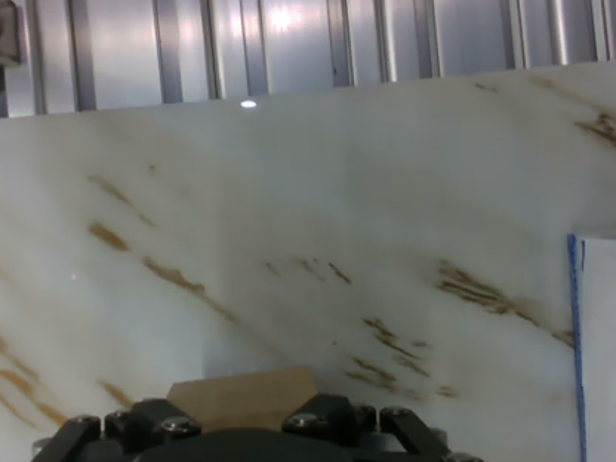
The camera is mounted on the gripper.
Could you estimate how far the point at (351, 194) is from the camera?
The camera is 12 in from the point at (351, 194).
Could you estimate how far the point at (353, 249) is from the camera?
The camera is 12 in from the point at (353, 249).
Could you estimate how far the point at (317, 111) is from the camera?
The camera is 12 in from the point at (317, 111).
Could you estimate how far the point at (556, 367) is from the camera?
The camera is 12 in from the point at (556, 367).
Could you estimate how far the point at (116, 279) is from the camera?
The camera is 12 in from the point at (116, 279).
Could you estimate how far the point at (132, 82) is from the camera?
The camera is 12 in from the point at (132, 82).
